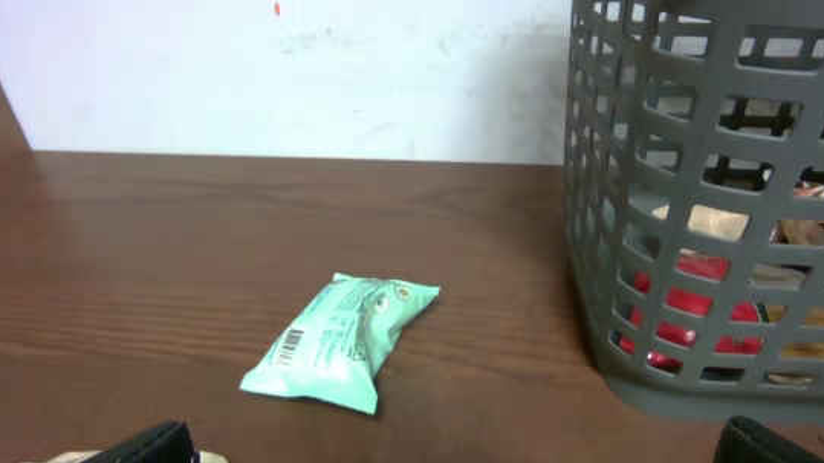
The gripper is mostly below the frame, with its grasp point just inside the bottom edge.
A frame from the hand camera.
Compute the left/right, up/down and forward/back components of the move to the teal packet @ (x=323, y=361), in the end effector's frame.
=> 6.1 cm left, then 10.0 cm down, then 16.8 cm forward
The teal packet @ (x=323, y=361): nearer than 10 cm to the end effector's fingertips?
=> nope
